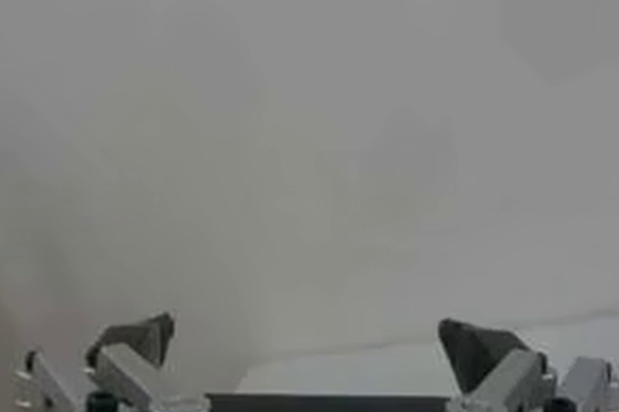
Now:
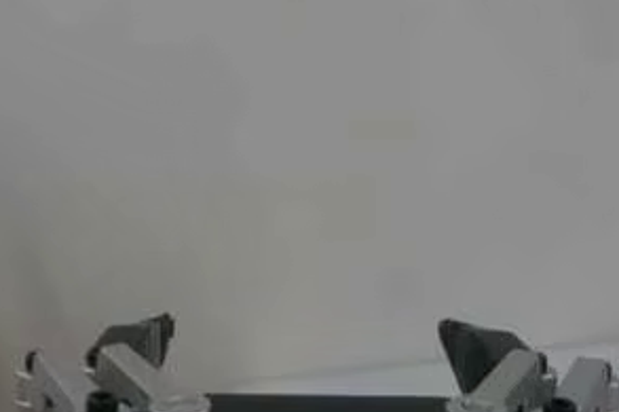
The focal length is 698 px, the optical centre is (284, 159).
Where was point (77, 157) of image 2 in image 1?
[91, 147]
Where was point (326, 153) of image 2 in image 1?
[333, 139]
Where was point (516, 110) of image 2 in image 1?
[517, 95]
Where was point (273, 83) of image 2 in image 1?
[281, 72]
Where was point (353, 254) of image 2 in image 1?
[361, 237]
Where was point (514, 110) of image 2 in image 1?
[515, 95]
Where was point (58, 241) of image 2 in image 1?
[74, 229]
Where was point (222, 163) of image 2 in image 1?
[233, 151]
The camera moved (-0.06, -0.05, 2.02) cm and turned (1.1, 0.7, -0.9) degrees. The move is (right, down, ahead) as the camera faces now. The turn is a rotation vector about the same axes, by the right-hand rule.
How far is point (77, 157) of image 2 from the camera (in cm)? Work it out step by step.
Match in image 1: (91, 147)
Lens distortion: small
Without the rotation = (91, 147) rotated by (-1.1, -0.7, 0.9) degrees = (82, 157)
Shift in x = 82 - 77 = 5 px, too small to triangulate
Depth by eye ≈ 74.8 cm
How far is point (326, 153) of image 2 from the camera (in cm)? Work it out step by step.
Match in image 1: (333, 139)
Lens distortion: small
Without the rotation = (333, 139) rotated by (-1.1, -0.7, 0.9) degrees = (325, 153)
Shift in x = 325 - 326 = -1 px, too small to triangulate
Depth by eye ≈ 66.2 cm
